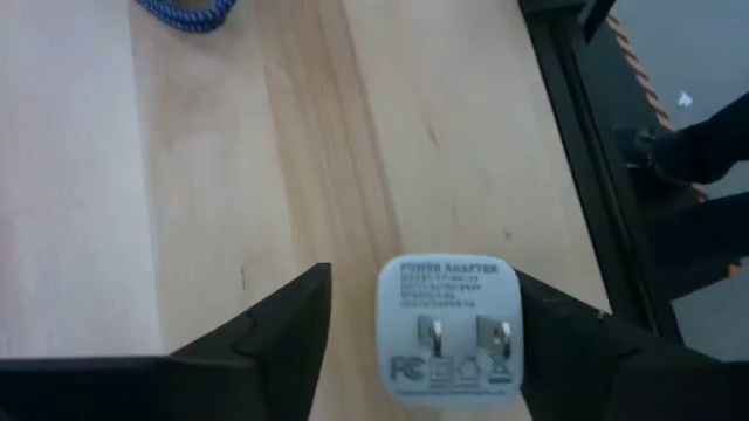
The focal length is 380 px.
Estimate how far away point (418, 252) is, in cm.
13.6
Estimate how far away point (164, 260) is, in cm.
12.6
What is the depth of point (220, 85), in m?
0.139
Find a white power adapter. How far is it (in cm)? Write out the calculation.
Position in the image: (447, 331)
Opposite edges: (376, 330), (522, 330)
Size in pixels = 522 - 376 = 146 px
Actual size ~ 3.5 cm
Depth = focal length * actual size / size in pixels = 380 * 3.5 / 146 = 9.1 cm
